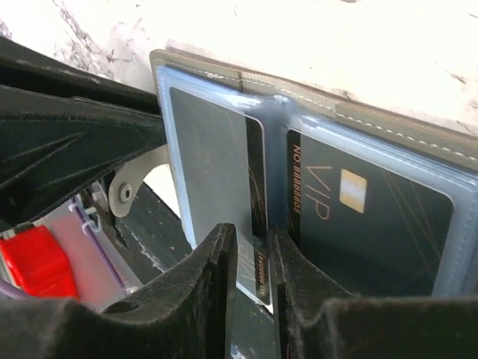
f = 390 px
Prompt: Tell me the sideways distance I'd have to cover to line up with the black credit card located at column 369, row 217.
Response: Right 3.3 centimeters.

